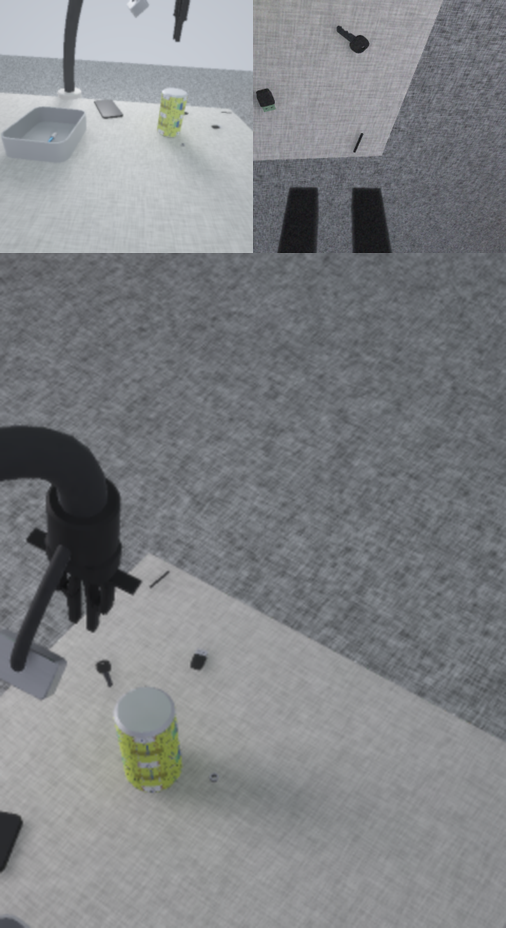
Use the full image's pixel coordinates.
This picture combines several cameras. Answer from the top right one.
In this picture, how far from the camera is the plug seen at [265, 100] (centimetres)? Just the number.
36.6
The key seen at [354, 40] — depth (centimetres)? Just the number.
35.0
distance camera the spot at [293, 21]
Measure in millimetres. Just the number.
318
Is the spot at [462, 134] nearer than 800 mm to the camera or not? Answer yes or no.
No.
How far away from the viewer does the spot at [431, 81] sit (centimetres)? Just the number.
137.1
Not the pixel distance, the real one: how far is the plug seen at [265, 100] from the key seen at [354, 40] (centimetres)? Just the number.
11.5
